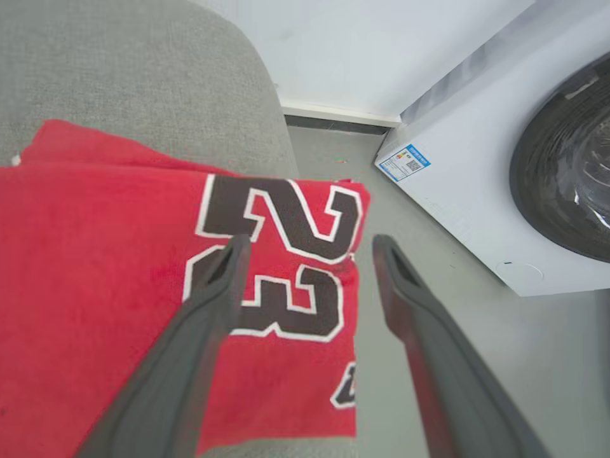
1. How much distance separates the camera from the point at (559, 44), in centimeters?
around 37.0cm
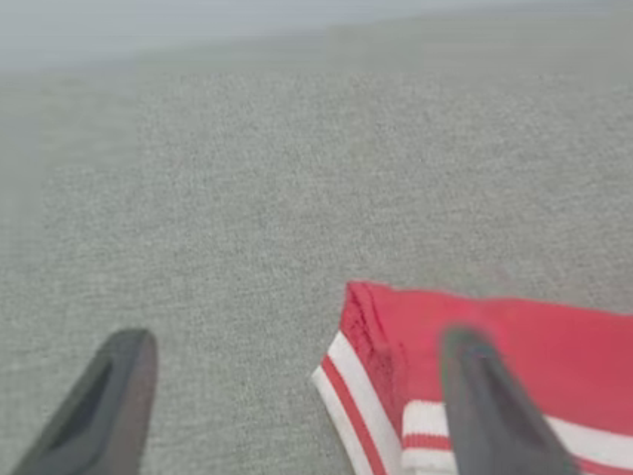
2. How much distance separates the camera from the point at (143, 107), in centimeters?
around 36.4cm
